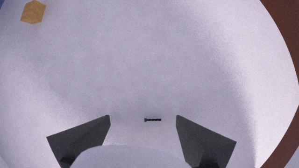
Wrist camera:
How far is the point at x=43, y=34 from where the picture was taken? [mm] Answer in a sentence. The range from the camera to the point at x=43, y=34 is 119mm.
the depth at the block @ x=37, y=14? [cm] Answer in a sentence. The depth of the block @ x=37, y=14 is 10.0cm.
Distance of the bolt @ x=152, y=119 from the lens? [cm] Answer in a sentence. The bolt @ x=152, y=119 is at a depth of 13.3cm.
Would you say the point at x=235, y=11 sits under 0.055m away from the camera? no
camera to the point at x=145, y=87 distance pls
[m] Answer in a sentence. In camera coordinates, the point at x=145, y=87 has a depth of 0.131m.
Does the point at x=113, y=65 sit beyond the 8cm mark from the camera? yes
